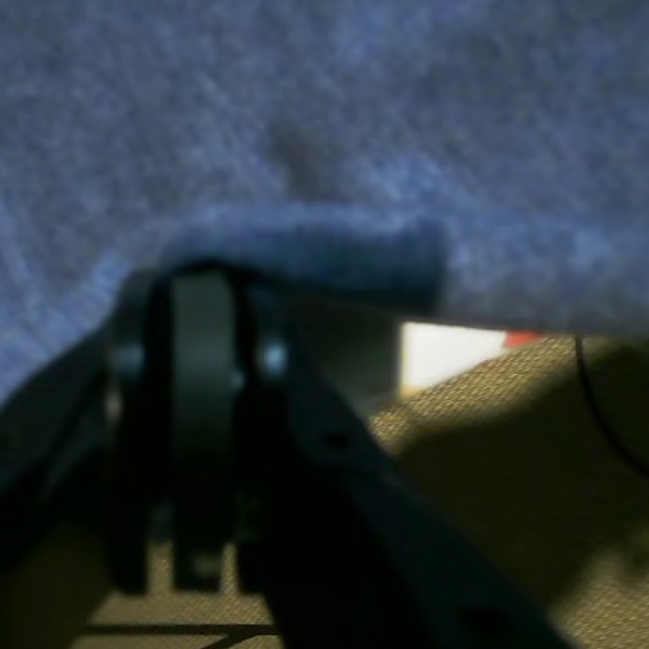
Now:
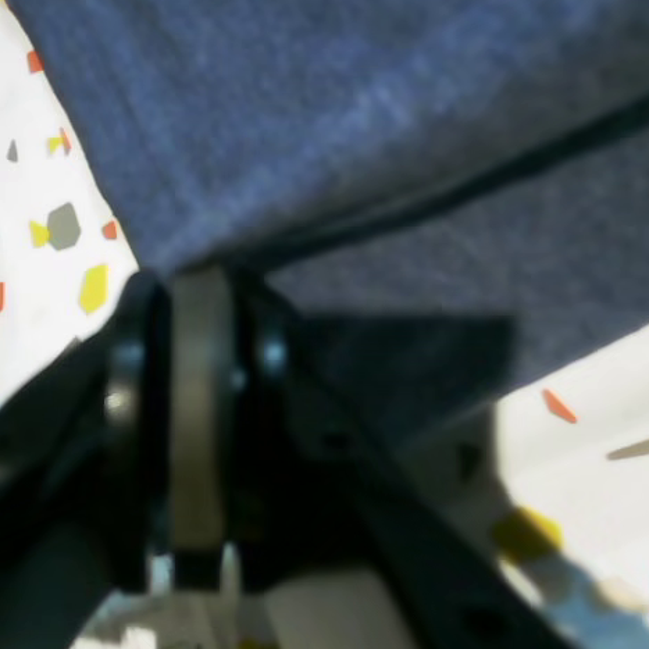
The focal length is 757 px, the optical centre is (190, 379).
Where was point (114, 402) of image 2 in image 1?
on the gripper
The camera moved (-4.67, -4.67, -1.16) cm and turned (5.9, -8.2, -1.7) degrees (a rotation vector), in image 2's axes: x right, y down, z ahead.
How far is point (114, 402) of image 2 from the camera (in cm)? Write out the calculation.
Match in image 1: it moves with the camera, so can't triangulate
Depth by eye ≈ 9.1 cm
